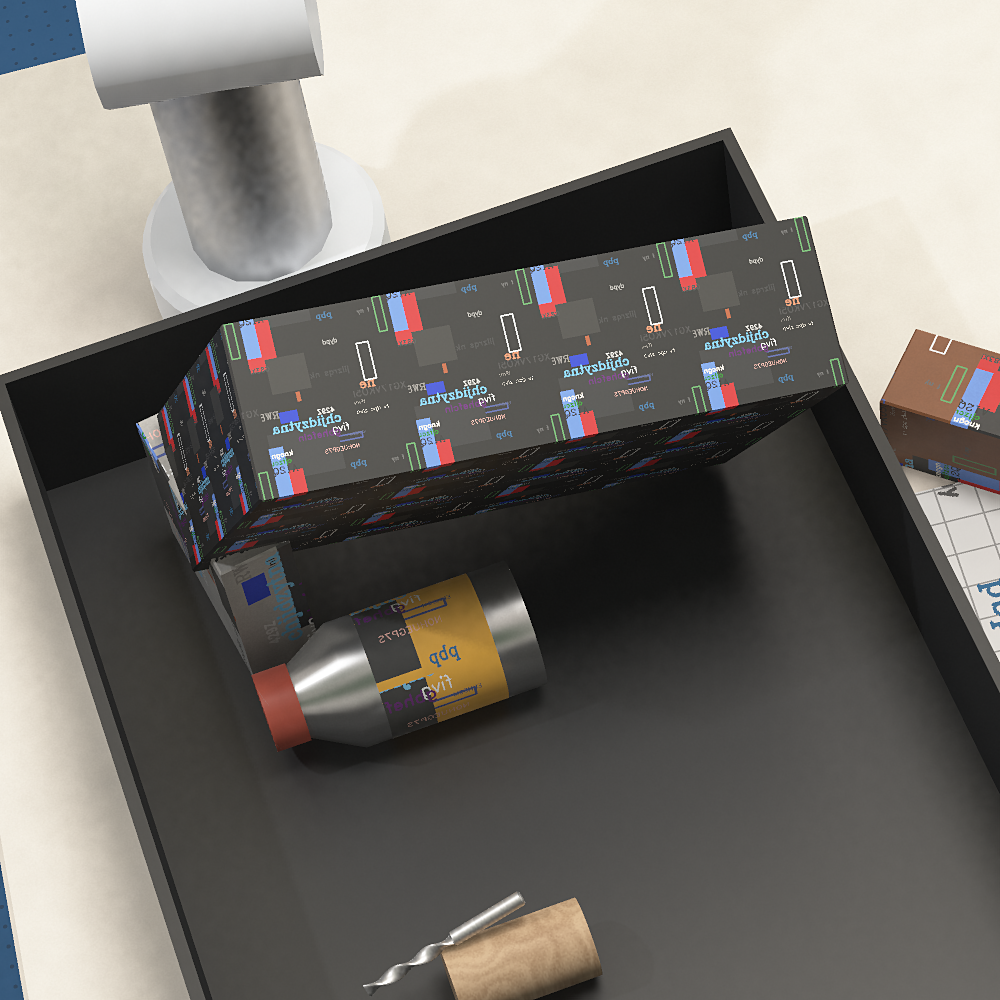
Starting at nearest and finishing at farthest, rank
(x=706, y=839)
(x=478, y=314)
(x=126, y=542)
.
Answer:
(x=478, y=314) → (x=706, y=839) → (x=126, y=542)

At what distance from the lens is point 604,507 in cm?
142.0

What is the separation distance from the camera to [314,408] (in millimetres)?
1233

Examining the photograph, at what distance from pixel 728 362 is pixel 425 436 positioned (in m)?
0.111

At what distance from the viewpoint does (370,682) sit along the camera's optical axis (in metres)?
1.336

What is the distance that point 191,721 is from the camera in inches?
54.62

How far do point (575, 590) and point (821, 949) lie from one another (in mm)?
179

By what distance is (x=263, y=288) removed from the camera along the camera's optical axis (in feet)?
4.621

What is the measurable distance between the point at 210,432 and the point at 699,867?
23.6cm

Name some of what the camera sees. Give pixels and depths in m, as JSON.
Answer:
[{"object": "cylinder", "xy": [524, 956], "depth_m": 1.284}, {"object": "box", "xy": [498, 390], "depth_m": 1.249}]

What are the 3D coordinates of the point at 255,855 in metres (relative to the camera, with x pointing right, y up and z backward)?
(-0.089, -0.130, -1.351)

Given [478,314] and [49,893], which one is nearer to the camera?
[478,314]

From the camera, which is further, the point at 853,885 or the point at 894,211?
the point at 894,211

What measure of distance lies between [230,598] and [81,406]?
0.122 metres

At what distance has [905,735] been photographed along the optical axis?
1.347 m

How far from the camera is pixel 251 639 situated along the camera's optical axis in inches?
54.02

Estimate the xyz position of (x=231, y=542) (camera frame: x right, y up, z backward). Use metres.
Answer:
(-0.095, -0.015, -1.307)

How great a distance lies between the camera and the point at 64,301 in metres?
1.515
